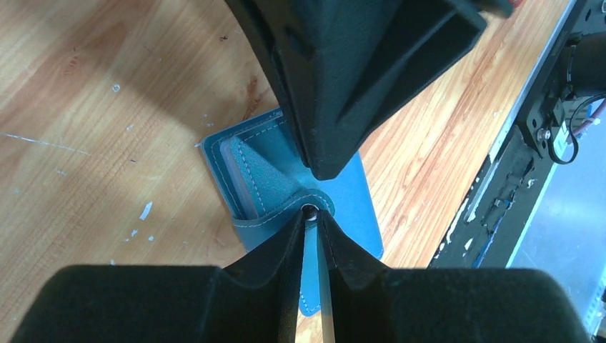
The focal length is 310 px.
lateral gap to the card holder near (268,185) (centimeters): left: 1.8
